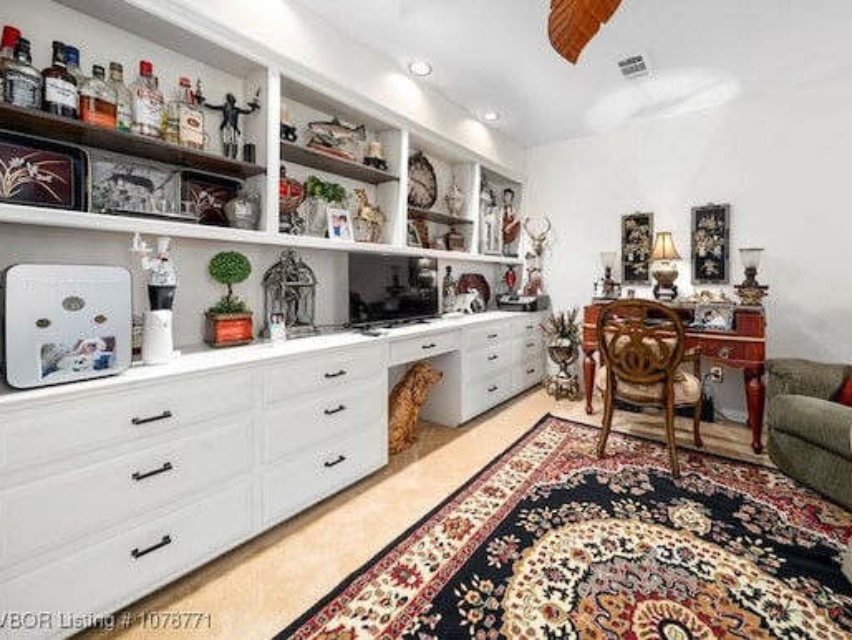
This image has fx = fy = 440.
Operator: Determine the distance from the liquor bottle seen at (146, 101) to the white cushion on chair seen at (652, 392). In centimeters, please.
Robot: ~233.6 centimeters.
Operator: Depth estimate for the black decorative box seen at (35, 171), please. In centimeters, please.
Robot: ~139.7 centimeters.
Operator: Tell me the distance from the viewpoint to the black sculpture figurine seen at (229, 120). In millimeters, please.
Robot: ~1804 millimeters.
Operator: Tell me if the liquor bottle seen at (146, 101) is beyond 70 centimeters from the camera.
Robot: Yes.
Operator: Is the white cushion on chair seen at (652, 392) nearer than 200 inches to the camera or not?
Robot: Yes.
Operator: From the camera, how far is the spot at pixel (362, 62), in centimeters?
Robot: ~212.8 centimeters.
